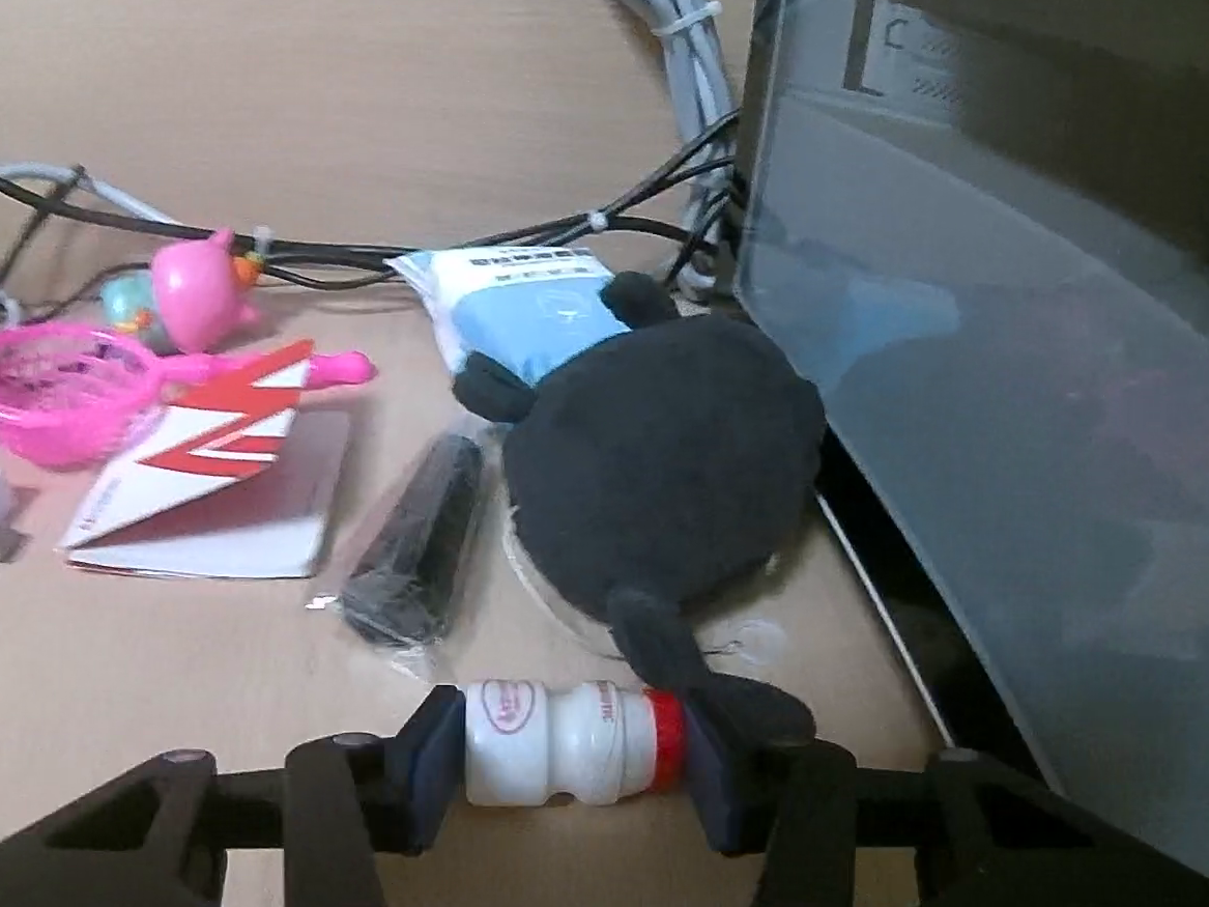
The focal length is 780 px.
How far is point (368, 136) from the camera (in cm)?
31.8
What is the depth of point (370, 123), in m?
0.314
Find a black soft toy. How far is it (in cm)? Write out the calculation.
Pixel: (663, 456)
Endpoints: (556, 591), (818, 448)
Size in pixels = √((818 − 556)² + (591 − 448)²) = 298 px
Actual size ≈ 7.5 cm
Depth = focal length × actual size ÷ size in pixels = 780 × 7.5 ÷ 298 = 19.6 cm
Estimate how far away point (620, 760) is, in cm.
13.2
